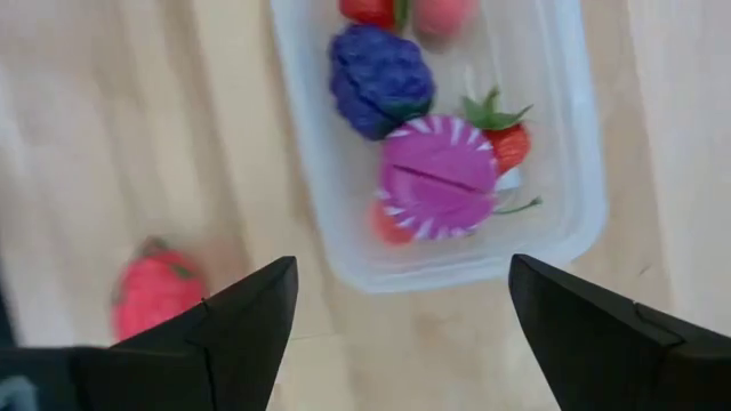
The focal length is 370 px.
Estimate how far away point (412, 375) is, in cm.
22.6
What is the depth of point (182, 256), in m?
0.24
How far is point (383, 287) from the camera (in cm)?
22.2
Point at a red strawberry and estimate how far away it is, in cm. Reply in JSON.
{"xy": [161, 290], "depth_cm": 20.3}
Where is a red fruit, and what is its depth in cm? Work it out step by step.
Position in the image: (511, 138)
Opposite edges: (504, 130), (518, 164)
Size in pixels = √((518 − 504)² + (164 − 130)²) = 37 px
Real size ≈ 1.9 cm
Distance = focal length × real size / size in pixels = 370 × 1.9 / 37 = 19.0 cm
